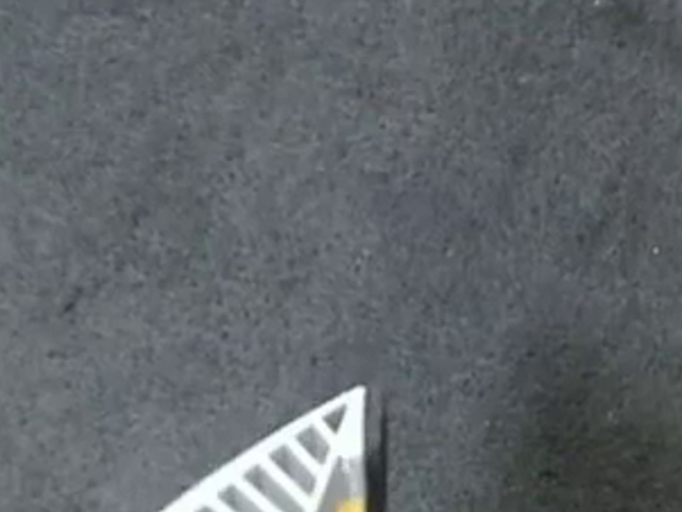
[request] Tell me the distance between the camera and pixel [268, 365].
[A] 346 mm
[B] 165 mm
[reply] B
[request] Quick one: depth of pixel [662, 205]?
[A] 160 mm
[B] 259 mm
[reply] A
[request] 300 mm — is pixel [277, 10] closer than that to the camera?
[A] Yes
[B] No
[reply] A
[request] Distance of pixel [549, 137] from the lens?
[A] 163 mm
[B] 295 mm
[reply] A
[request] what's the real distance pixel [549, 137] to pixel [338, 32]
[A] 81 mm
[B] 38 mm
[reply] B
[request] What distance separates pixel [413, 266] from the camera?
[A] 43 mm
[B] 84 mm
[C] 163 mm
[D] 318 mm
[reply] C
